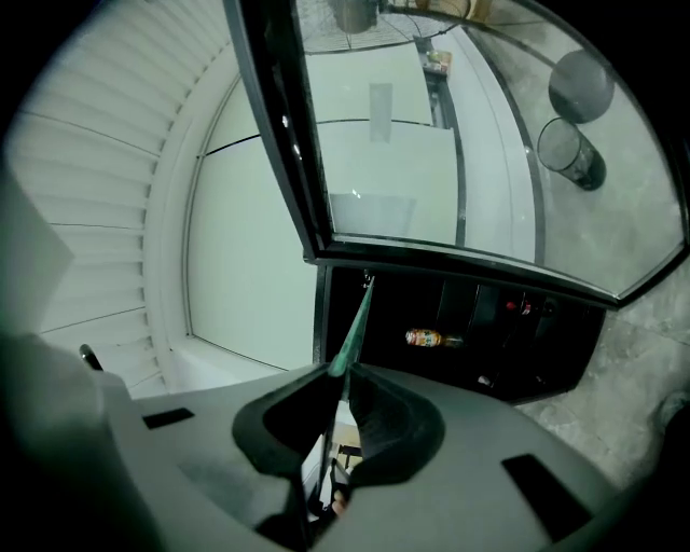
depth reading for point <316, 251> - 23 cm
point <228, 240> depth estimate - 98 cm
est. distance point <252, 248> to point <222, 326> - 70 cm
point <252, 248> observed depth - 95 cm
point <222, 326> distance from lens - 108 cm
point <196, 289> range from camera - 110 cm
depth reading for point <432, 335> - 50 cm
point <312, 244> depth (from camera) - 22 cm
